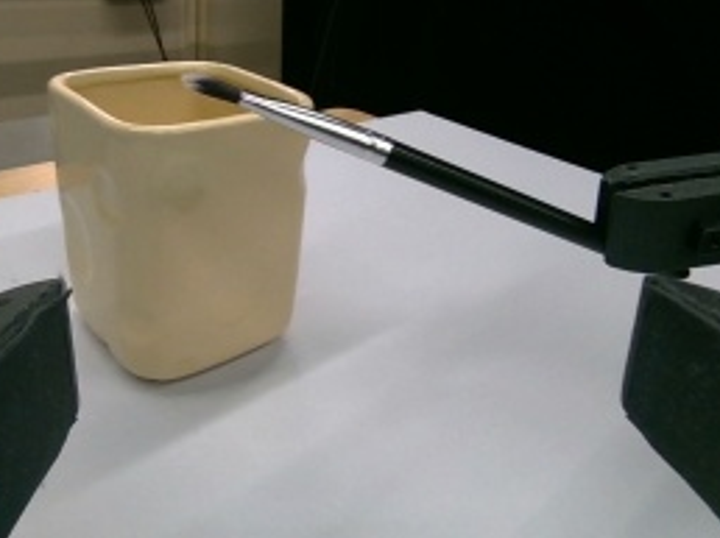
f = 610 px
**What's the cream square cup's width?
a: 9 cm
b: 14 cm**
a

**What's the z-distance of the cream square cup from the camera?
a: 183 cm
b: 20 cm
c: 87 cm
d: 42 cm**
b

**Longest side of the cream square cup — how long?
a: 14 cm
b: 8 cm
c: 22 cm
d: 36 cm**
a

